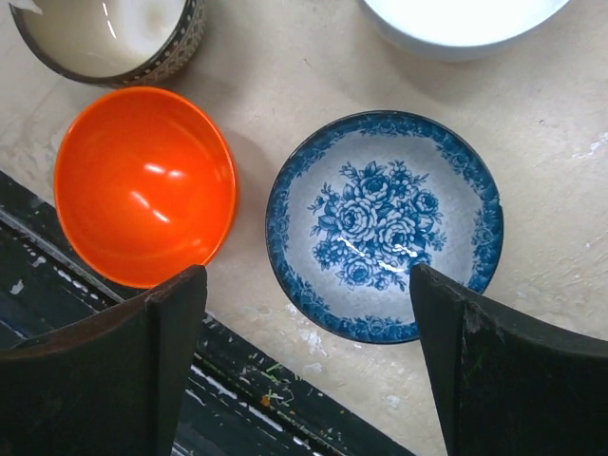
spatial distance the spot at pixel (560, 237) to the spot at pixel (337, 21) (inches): 7.7
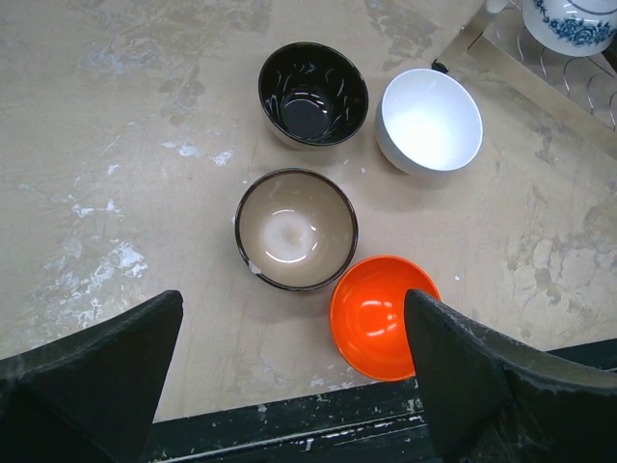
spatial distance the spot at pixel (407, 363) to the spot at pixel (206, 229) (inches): 9.1
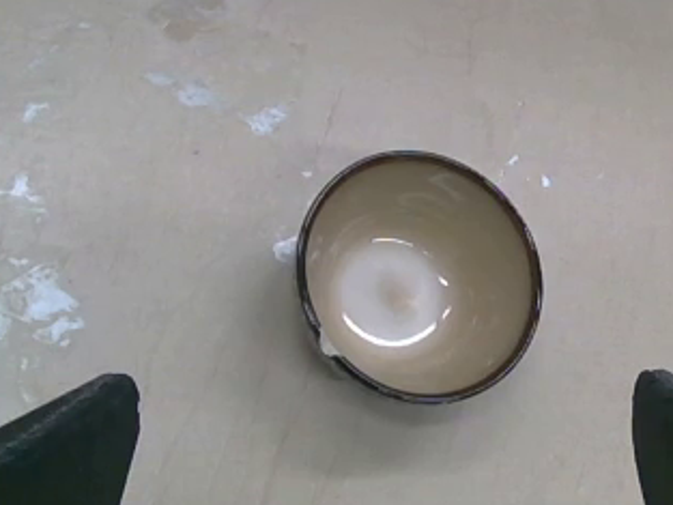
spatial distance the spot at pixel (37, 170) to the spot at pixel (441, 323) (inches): 7.8
